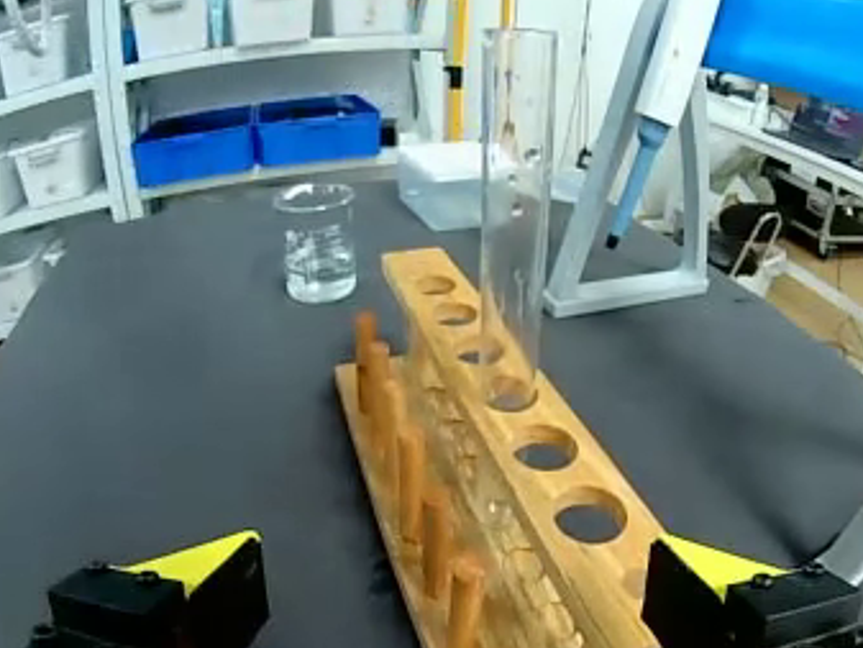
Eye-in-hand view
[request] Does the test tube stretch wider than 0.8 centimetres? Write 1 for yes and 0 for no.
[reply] 1
